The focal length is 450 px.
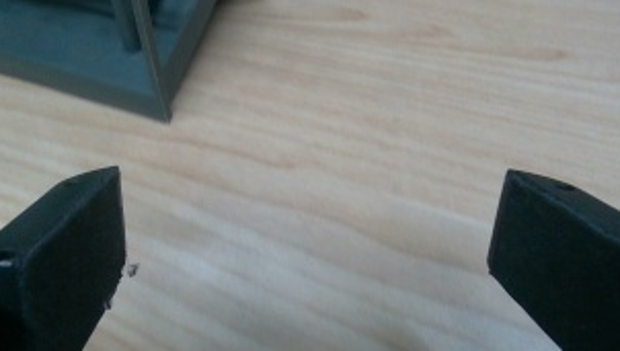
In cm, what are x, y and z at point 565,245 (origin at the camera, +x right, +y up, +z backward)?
(4.2, -1.2, -7.9)

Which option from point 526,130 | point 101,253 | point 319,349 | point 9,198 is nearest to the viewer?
point 101,253

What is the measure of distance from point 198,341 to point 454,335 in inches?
2.70

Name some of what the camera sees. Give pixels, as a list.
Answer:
- wire basket (136, 40)

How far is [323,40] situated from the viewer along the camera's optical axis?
19.6 centimetres

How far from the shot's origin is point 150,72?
14.8 cm

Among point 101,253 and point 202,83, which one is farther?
point 202,83

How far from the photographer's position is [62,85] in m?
0.165

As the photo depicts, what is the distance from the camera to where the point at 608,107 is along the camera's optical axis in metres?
0.178

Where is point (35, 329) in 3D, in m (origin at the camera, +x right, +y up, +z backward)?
(-0.039, -0.022, -0.060)

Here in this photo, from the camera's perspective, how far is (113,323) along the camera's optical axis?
4.65 inches

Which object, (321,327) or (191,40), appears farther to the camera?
(191,40)

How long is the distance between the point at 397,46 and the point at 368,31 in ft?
0.049

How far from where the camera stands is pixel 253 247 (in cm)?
13.5

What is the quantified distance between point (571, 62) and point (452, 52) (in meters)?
0.047

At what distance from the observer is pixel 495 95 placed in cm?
18.0

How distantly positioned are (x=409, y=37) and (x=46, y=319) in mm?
179

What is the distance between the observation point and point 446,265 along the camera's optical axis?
0.445 feet
